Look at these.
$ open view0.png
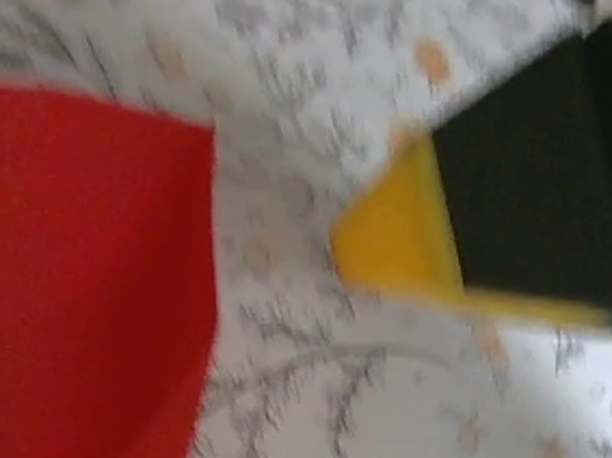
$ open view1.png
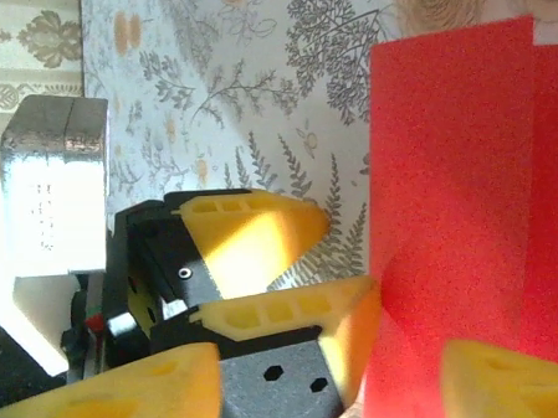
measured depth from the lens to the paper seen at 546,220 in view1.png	5.2 in
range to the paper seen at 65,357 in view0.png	7.5 in
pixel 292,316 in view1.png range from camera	6.0 in
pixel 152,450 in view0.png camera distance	7.5 in
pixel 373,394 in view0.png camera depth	9.8 in
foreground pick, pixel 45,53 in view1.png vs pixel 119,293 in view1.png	Pixel 119,293 in view1.png
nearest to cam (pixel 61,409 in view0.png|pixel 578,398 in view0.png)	Pixel 61,409 in view0.png
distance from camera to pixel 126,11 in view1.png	16.7 in
